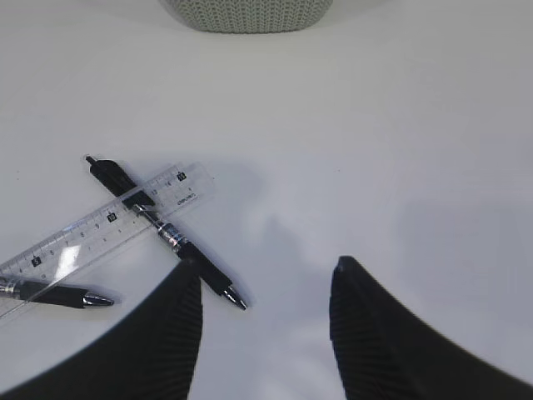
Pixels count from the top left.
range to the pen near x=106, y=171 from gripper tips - 186 mm
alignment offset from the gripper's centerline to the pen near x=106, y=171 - left 101 mm, down 31 mm
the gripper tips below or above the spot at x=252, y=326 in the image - above
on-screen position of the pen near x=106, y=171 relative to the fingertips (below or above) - above
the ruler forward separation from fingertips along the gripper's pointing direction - 123 mm
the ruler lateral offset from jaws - left 99 mm
